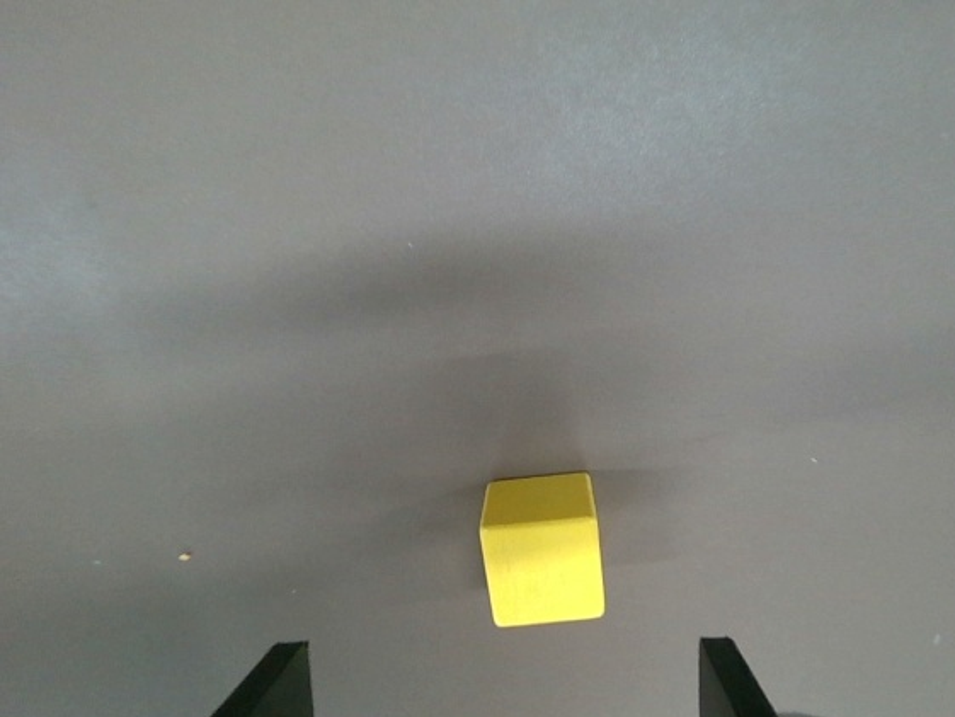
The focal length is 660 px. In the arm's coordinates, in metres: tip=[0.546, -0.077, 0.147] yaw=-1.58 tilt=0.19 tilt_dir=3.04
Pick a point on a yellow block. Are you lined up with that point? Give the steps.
Yellow block: pixel (538, 520)
Spot straight below the gripper: (528, 440)
Offset right in the picture ≈ 0.005 m
Offset up in the picture ≈ -0.021 m
Picture right, in the arm's axes = (cos(yaw), sin(yaw)) = (cos(-1.58), sin(-1.58)) = (-0.009, -1.000)
Picture up, in the arm's axes = (-sin(yaw), cos(yaw)) = (1.000, -0.009)
Move = offset right × picture right + offset up × picture up = 0.005 × (-0.009, -1.000) + (-0.021) × (1.000, -0.009) = (-0.021, -0.005) m
New position = tip + move = (0.546, -0.077) + (-0.021, -0.005) = (0.525, -0.082) m
Distance to move = √((-0.021)² + (-0.005)²) = 0.022 m
Lined up (within 0.02 m)? 0.022 ≥ 0.02, so no
